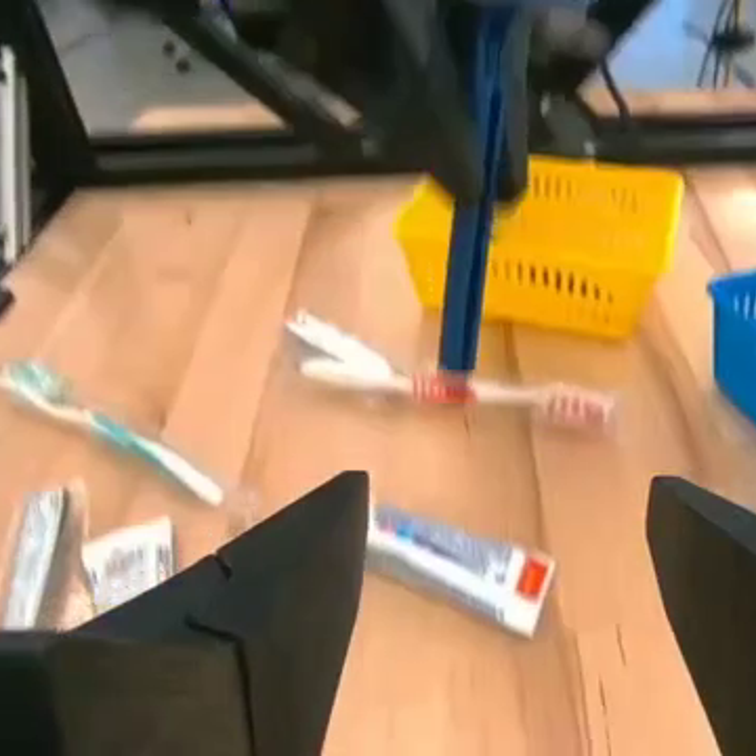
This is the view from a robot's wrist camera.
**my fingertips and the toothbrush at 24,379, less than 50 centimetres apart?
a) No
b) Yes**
b

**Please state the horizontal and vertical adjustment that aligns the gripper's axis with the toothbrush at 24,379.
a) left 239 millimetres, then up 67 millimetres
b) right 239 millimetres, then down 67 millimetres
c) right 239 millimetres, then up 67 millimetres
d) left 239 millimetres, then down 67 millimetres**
d

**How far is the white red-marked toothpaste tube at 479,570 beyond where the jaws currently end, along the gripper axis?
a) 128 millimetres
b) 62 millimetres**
a

